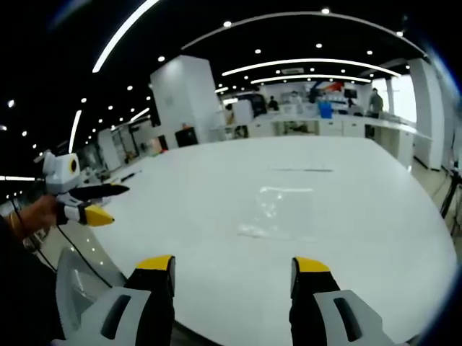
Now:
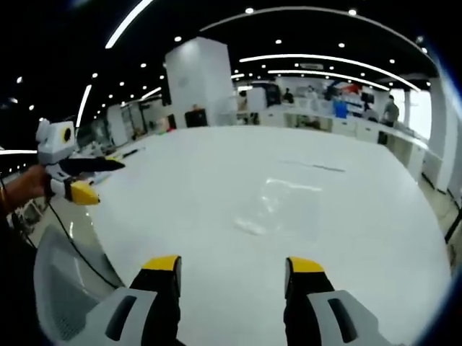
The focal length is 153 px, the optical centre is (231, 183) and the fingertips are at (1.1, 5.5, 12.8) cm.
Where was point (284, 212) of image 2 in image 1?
[282, 215]
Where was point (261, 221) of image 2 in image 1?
[261, 226]
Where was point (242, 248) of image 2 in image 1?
[247, 251]
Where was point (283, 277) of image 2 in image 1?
[289, 276]
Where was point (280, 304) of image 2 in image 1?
[285, 302]
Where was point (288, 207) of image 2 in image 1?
[284, 209]
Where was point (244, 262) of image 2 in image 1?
[250, 263]
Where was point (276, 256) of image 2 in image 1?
[279, 254]
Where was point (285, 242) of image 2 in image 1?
[287, 242]
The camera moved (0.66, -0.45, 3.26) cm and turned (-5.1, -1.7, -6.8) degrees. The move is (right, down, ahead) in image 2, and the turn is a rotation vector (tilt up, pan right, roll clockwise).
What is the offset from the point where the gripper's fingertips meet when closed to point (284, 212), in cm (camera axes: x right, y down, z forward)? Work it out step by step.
In image 1: (282, 215)
Lens distortion: small
With the camera's turn undone = (282, 215) rotated by (5.1, 1.7, 6.8) degrees = (283, 207)
Disparity in y = 207 − 212 = -5 px, too small to triangulate
Depth ≈ 31.6 cm
Right of the camera ≈ 11.5 cm
Down from the camera ≈ 6.2 cm
Offset = (right, down, depth) − fingertips = (11.5, 6.2, 31.6) − (1.1, 5.5, 12.8) = (10.4, 0.7, 18.8) cm
Would the fingertips close on that exact spot? no
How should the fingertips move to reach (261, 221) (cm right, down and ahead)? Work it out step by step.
In image 1: (261, 226)
Lens distortion: small
With the camera's turn undone = (261, 226) rotated by (5.1, 1.7, 6.8) degrees = (261, 215)
Disparity in y = 215 − 221 = -6 px, too small to triangulate
Depth ≈ 30.3 cm
Right of the camera ≈ 6.0 cm
Down from the camera ≈ 7.8 cm
Offset = (right, down, depth) − fingertips = (6.0, 7.8, 30.3) − (1.1, 5.5, 12.8) = (4.9, 2.3, 17.5) cm
Would the fingertips close on that exact spot? no
